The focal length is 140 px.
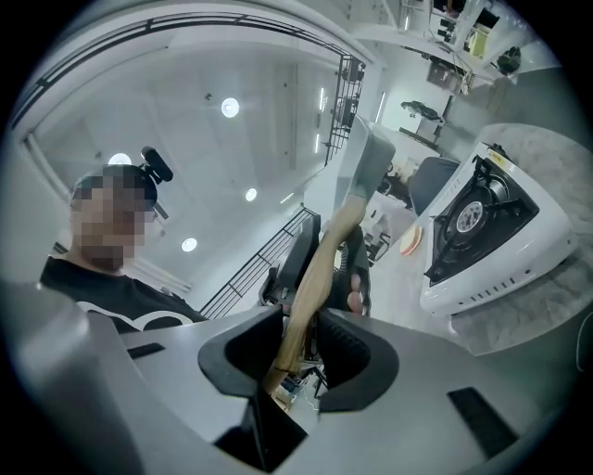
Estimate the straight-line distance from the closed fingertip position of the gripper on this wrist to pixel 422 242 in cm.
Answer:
60.4

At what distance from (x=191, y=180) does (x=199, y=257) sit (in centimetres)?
274.3

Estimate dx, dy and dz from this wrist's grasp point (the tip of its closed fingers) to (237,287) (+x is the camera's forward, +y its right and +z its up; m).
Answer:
(4.021, -1.971, -1.532)

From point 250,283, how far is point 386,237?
3.957 metres

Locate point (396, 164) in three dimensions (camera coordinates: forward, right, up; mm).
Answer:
(2670, 2264, 1711)

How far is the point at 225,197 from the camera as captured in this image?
14.963 ft

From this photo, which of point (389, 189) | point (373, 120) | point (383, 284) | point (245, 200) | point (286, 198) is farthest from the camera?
point (286, 198)

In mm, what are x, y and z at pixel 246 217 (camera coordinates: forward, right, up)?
(5641, -2251, 849)

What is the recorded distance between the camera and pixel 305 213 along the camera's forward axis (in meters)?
5.733

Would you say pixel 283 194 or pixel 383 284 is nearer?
pixel 383 284

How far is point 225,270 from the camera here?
4.445 metres

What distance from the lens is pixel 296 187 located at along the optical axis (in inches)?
267.88

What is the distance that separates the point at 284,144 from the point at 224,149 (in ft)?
8.662

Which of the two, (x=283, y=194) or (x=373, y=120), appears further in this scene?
(x=283, y=194)

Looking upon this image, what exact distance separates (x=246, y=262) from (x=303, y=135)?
6027 millimetres

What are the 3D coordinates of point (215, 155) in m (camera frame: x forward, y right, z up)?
(3.602, -2.617, 2.565)

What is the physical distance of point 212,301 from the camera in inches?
150.63

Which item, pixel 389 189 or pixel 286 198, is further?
pixel 286 198

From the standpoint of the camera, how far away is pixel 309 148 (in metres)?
6.368

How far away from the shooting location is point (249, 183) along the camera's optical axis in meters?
5.062

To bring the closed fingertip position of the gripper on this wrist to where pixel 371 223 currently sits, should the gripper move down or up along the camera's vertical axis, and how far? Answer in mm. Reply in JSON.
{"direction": "up", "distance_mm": 504}

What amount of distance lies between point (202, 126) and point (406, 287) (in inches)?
201.81

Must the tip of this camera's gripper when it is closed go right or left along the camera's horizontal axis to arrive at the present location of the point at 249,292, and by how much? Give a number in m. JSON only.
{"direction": "left", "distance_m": 1.515}

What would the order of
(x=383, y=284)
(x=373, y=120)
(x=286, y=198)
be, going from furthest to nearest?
(x=286, y=198) → (x=373, y=120) → (x=383, y=284)

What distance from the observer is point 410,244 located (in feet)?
1.621

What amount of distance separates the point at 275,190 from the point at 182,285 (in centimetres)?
533.6

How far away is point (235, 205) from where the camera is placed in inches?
198.28
